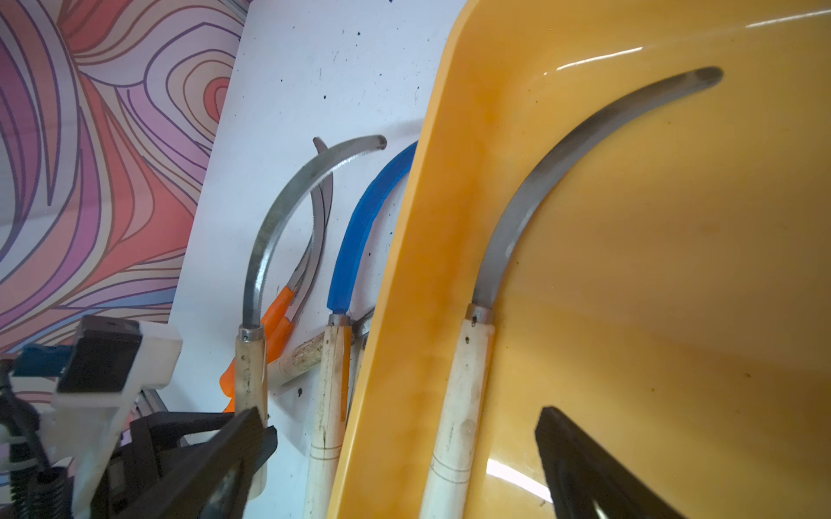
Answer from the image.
* **fingertips to the grey blade at <676, 87> along approach axis:** 4 inches
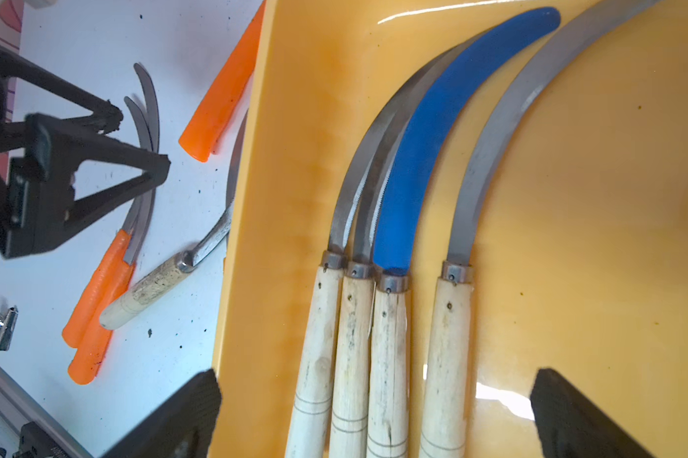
* **fingertips to the blue blade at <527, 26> along approach axis:** 5 inches
